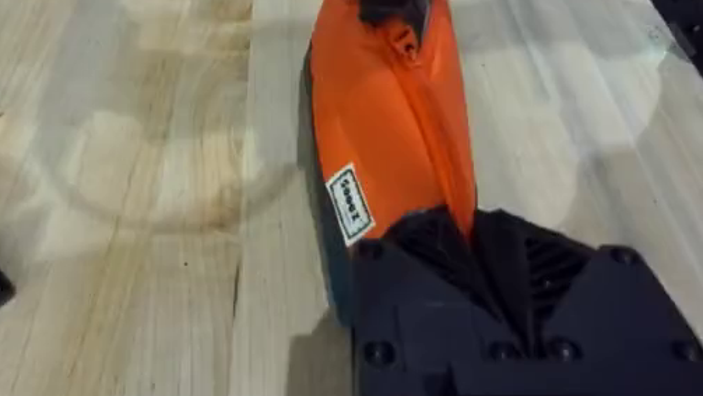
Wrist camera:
1. If I'm looking through this camera, how far away is the surface at (210, 118)?
[A] 32.1 centimeters
[B] 46.1 centimeters
[A]
2. How far away does the surface at (594, 302) sit from the point where this was shot?
[A] 25.7 centimeters
[B] 12.6 centimeters
[C] 52.4 centimeters
[B]
3. Nearer to camera: the surface at (432, 156), or the surface at (636, 144)?
[A] the surface at (432, 156)
[B] the surface at (636, 144)
[A]
4. How far apart, point to point, are the surface at (231, 300) and the surface at (594, 302)?
[A] 37.9 centimeters
[B] 18.0 centimeters
[B]
5. Which of the surface at (231, 300) and the surface at (301, 158) is at the greater distance from the camera?
[A] the surface at (231, 300)
[B] the surface at (301, 158)
[B]
